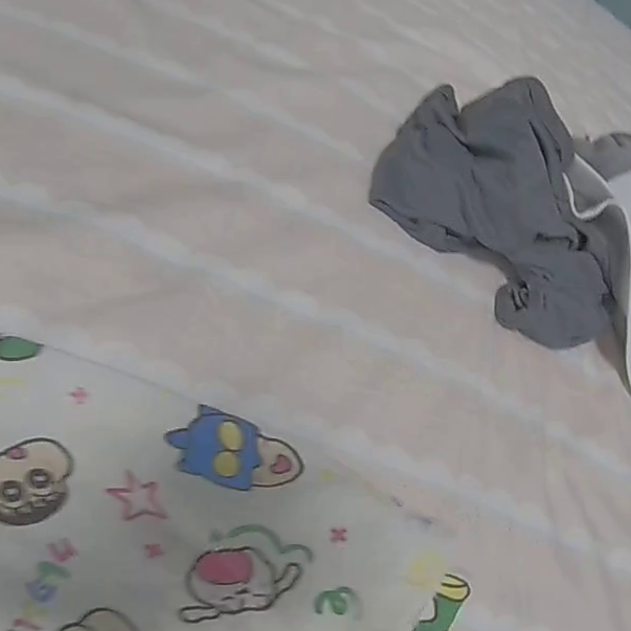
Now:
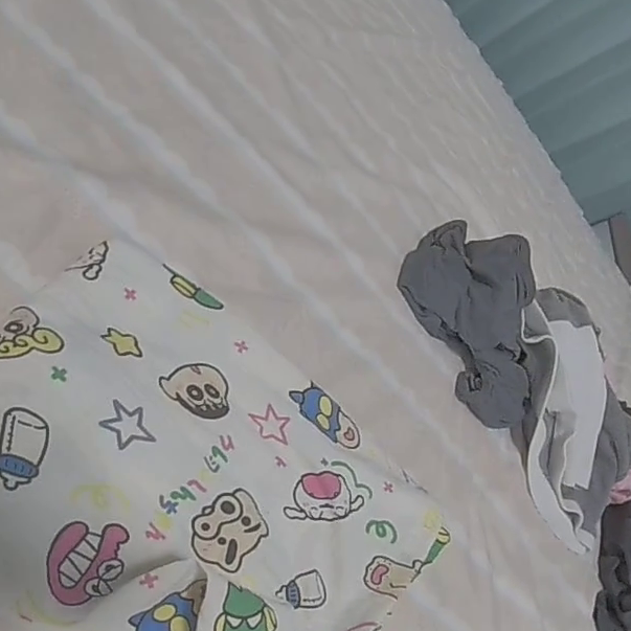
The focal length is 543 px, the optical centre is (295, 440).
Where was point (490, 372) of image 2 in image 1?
[536, 276]
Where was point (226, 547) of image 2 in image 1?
out of view
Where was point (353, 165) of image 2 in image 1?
[266, 71]
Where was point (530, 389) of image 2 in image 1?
[606, 281]
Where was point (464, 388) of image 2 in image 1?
[508, 309]
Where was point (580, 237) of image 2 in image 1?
out of view
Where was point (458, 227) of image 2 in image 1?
[442, 95]
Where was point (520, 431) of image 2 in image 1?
[611, 339]
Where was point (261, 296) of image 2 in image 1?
[136, 299]
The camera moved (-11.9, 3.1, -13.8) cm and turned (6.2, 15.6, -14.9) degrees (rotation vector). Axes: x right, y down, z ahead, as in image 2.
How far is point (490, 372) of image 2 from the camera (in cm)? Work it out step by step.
Same point in image 1: (536, 276)
Lens distortion: too large to triangulate
Depth by eye ≈ 57.6 cm
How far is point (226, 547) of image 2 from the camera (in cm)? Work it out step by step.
Same point in image 1: out of view, so can't triangulate
Depth by eye ≈ 30.1 cm
